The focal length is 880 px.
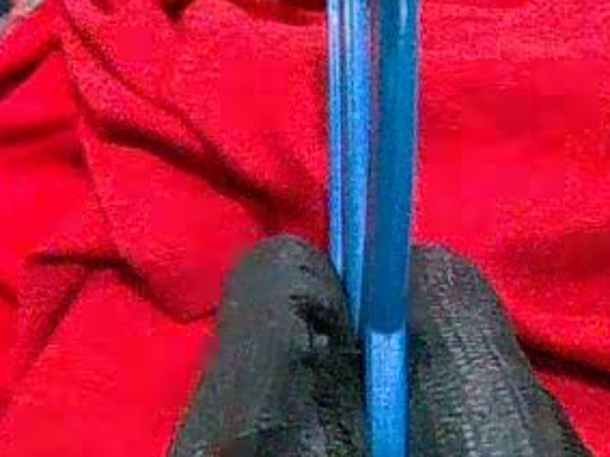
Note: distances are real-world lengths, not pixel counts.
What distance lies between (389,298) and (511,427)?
0.56 inches

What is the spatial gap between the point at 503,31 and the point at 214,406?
0.538ft

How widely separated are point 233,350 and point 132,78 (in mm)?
153

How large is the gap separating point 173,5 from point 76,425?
12.1 cm

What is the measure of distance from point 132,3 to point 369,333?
0.182 meters

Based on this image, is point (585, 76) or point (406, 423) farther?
point (585, 76)

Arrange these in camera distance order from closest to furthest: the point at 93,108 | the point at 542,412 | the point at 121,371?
1. the point at 542,412
2. the point at 121,371
3. the point at 93,108

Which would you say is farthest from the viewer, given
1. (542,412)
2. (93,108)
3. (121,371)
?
(93,108)

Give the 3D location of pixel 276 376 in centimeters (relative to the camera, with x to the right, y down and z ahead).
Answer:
(-0.2, 1.1, 6.5)

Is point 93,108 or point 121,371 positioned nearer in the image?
point 121,371

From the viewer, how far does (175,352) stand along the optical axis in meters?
0.180

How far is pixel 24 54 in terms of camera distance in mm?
250

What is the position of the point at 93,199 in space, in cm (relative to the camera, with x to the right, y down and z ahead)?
(-4.9, -0.7, 20.3)

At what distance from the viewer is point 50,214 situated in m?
0.214

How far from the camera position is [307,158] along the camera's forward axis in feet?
0.586

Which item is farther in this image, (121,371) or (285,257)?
(121,371)

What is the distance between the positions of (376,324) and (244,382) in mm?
13

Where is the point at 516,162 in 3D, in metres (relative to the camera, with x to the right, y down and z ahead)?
(0.043, -0.013, 0.182)

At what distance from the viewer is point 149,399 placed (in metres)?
0.176

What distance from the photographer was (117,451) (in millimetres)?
171

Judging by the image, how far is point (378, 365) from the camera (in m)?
0.072

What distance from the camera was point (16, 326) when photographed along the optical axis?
198 millimetres

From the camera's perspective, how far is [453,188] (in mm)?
177
